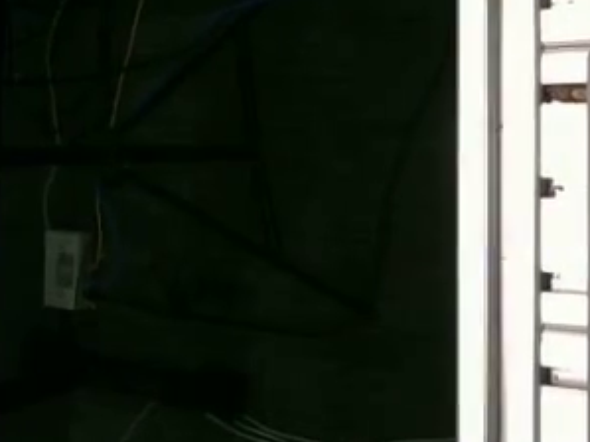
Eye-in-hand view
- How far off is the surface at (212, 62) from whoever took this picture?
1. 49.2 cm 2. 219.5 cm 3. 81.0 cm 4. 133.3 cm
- 4
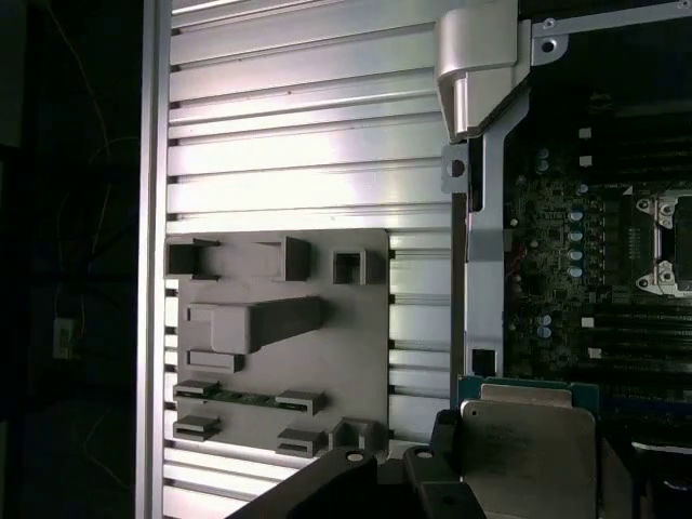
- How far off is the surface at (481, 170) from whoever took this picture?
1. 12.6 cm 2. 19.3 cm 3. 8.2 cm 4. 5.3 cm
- 2
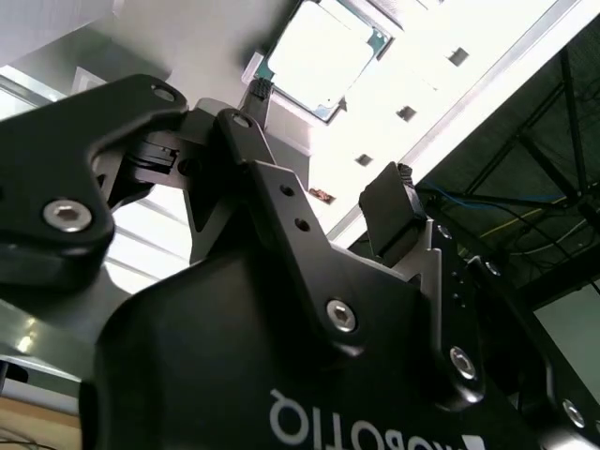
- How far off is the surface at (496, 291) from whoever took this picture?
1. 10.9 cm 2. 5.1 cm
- 1
